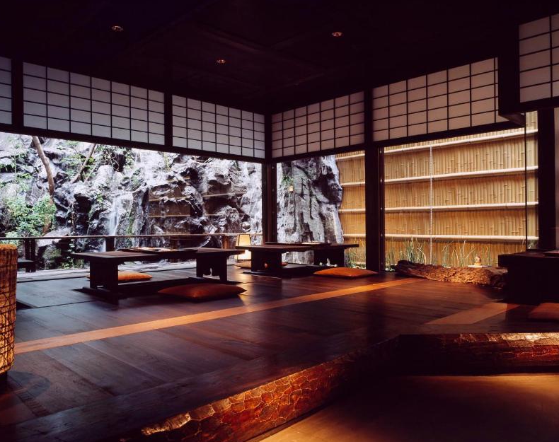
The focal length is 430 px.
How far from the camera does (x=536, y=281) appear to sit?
3.66 m

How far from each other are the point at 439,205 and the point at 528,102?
9.25 ft

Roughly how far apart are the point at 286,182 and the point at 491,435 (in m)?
9.38

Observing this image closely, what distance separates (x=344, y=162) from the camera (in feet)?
27.6

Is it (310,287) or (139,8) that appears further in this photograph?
(310,287)

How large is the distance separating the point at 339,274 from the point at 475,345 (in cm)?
285

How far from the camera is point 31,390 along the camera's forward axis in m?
1.79

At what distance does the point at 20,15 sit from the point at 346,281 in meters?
4.34

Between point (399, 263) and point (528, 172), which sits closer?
point (528, 172)

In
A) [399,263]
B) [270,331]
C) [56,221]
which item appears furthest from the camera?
[56,221]

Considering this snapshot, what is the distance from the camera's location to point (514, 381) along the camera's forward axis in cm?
255

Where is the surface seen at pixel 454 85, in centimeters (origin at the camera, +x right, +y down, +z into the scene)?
(219, -170, 541)

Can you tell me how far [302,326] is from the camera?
2.94 m

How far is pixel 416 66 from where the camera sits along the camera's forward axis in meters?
5.65

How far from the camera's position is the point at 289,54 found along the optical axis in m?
5.06

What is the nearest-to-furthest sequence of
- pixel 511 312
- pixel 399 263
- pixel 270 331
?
pixel 270 331, pixel 511 312, pixel 399 263

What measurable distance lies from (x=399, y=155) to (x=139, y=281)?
4949 mm

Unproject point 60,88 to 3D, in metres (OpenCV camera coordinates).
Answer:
(-2.73, -1.65, 5.27)

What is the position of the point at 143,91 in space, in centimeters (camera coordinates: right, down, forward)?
(-196, -186, 611)

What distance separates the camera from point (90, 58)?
505cm

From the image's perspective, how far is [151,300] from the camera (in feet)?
13.1

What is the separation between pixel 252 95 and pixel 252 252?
2.56 meters
